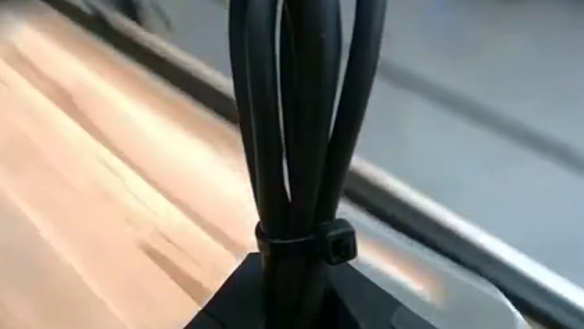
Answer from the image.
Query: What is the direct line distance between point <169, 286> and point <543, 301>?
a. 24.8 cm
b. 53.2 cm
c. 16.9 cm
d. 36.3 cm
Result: a
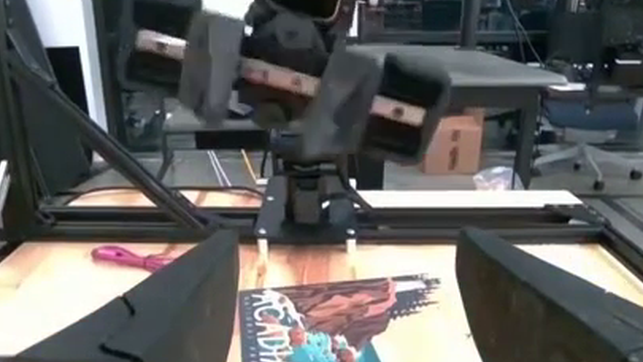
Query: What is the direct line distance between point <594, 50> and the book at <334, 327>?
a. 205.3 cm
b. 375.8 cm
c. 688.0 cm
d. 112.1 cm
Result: a
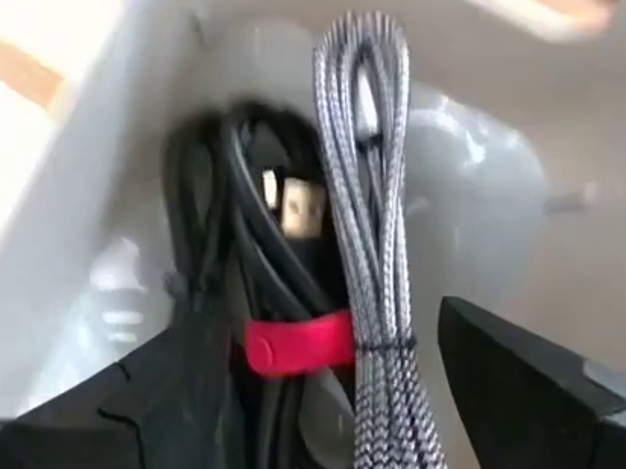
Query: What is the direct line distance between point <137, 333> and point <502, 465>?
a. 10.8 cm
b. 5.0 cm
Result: a
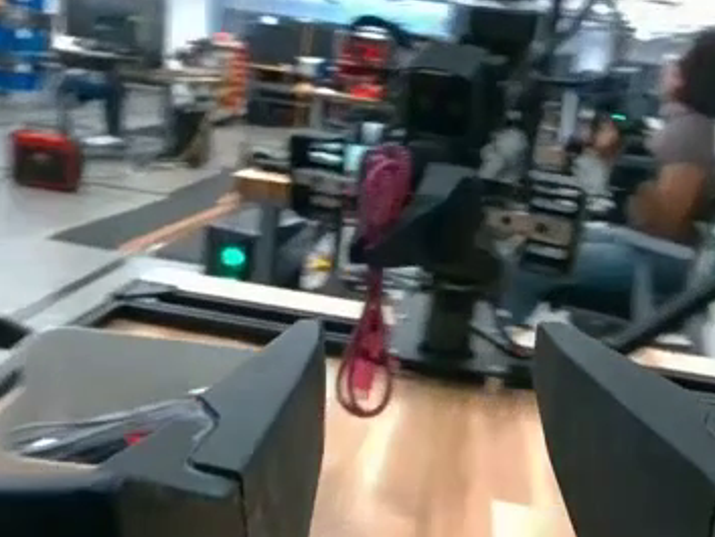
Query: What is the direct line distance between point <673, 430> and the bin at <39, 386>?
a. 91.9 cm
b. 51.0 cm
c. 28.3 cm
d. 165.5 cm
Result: b
